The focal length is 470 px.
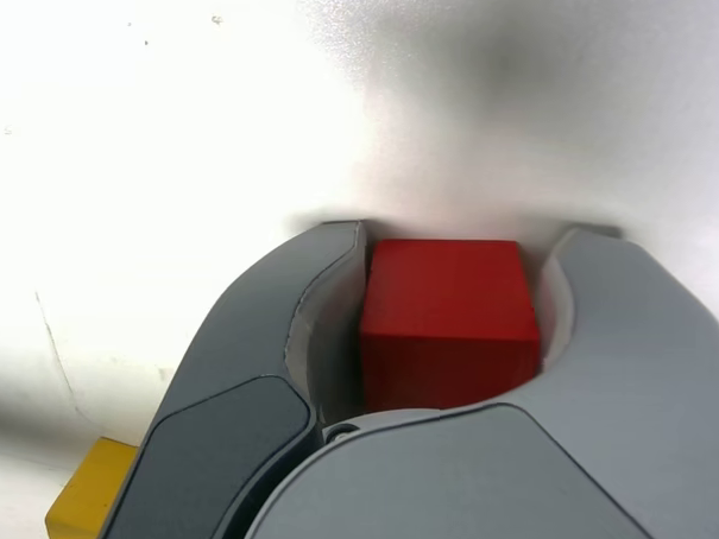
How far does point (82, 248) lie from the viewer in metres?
0.155

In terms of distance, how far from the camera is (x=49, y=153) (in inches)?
5.30

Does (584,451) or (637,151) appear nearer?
(584,451)

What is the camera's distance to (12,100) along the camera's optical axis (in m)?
0.126

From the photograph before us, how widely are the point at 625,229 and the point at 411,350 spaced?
0.222 feet

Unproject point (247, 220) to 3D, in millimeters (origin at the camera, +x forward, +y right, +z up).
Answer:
(138, -33, 15)

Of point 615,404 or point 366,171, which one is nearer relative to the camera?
point 615,404

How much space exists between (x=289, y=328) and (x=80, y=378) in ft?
0.530

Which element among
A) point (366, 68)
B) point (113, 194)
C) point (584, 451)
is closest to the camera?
point (584, 451)

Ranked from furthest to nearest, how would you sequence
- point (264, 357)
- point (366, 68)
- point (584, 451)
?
point (366, 68), point (264, 357), point (584, 451)

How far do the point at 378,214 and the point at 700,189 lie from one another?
81mm

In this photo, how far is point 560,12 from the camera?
0.315 ft

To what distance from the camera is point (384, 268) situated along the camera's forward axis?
0.121m

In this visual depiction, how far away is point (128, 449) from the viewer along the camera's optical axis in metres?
0.225

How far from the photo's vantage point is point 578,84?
0.104m

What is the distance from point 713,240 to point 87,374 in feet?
0.752

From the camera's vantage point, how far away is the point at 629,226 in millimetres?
122

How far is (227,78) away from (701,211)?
124 millimetres

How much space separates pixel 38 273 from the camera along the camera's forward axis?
165mm

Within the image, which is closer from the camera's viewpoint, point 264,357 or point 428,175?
point 264,357

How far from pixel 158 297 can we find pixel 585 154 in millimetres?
141

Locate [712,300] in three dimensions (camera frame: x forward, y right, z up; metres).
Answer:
(0.132, 0.101, -0.009)

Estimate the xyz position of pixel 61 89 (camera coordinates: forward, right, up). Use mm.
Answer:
(122, -79, 48)
